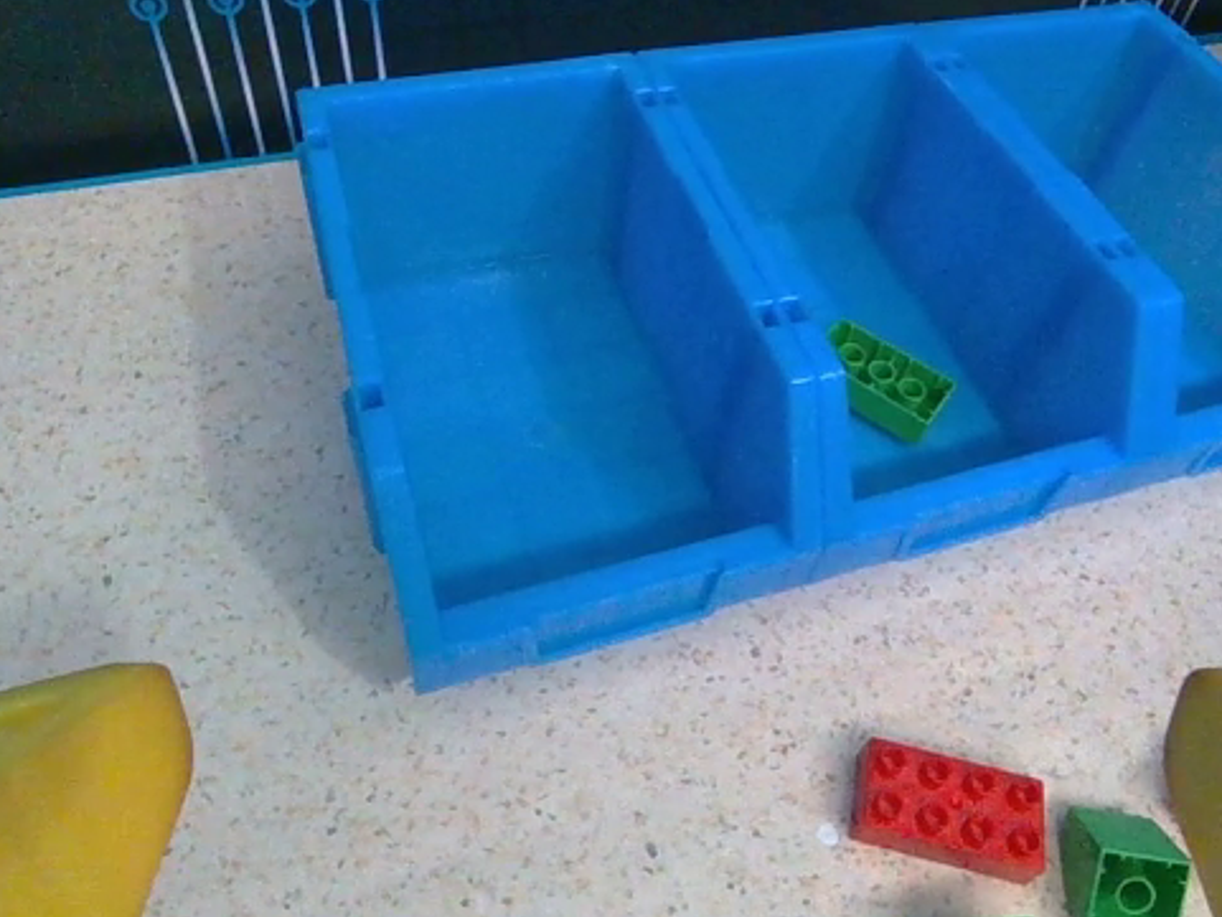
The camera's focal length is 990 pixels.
(1) Which side of the green brick near (1124, 867), left or right from the camera's view, is nearer to the red lego near (938, 806) for a hand to reach in?
Solution: left
(2) For someone facing the camera, would it be right to tell them the red lego near (938, 806) is on their left compared to the green brick near (1124, 867)?
Solution: no
